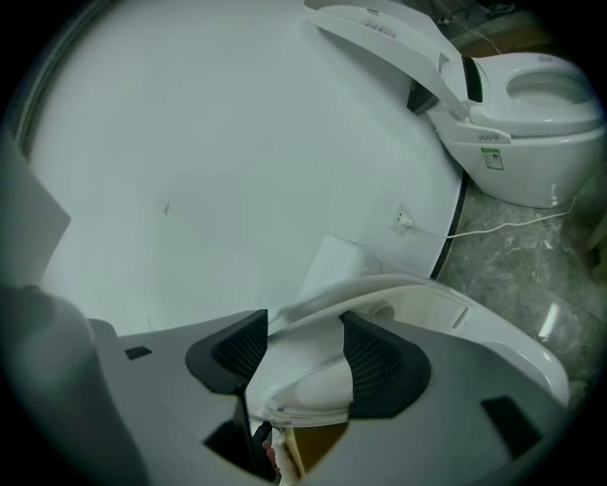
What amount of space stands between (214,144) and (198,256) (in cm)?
25.0

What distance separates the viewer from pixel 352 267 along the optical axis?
158 millimetres

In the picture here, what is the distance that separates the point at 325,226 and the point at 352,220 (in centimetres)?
7.6

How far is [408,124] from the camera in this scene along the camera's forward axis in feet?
1.067

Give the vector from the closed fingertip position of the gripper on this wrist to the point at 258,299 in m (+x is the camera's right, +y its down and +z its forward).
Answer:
(-0.111, 0.094, 0.241)

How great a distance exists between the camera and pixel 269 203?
30.0cm

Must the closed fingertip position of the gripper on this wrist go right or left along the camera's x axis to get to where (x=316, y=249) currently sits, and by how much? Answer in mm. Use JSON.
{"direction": "right", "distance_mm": 37}

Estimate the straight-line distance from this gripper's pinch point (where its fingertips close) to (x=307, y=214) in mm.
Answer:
250

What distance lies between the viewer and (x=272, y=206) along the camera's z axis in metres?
0.303

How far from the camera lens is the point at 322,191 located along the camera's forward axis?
1.055 feet

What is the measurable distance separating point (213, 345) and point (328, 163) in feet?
1.179

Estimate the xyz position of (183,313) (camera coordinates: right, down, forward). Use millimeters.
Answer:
(-337, 199, 307)

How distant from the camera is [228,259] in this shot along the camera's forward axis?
0.306 metres

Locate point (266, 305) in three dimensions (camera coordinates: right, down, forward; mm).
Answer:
(-101, 166, 356)

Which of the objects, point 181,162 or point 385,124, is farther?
point 385,124

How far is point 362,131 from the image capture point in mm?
305

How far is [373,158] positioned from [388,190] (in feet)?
0.324

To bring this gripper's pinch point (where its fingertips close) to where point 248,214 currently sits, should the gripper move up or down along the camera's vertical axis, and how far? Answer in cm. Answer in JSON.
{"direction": "up", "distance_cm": 11.4}

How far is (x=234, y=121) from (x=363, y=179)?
33.3 centimetres

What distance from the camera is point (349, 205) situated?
346 millimetres

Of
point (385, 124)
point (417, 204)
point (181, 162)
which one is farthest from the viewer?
point (417, 204)

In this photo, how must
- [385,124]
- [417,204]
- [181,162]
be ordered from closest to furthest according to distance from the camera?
[181,162]
[385,124]
[417,204]

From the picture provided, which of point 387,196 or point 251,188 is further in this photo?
point 387,196

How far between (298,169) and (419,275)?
61.8 centimetres

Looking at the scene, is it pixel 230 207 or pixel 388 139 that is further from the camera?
pixel 388 139

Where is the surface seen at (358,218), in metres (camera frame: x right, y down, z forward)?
(0.144, -0.062, 0.361)

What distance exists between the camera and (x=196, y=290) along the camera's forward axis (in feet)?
0.994
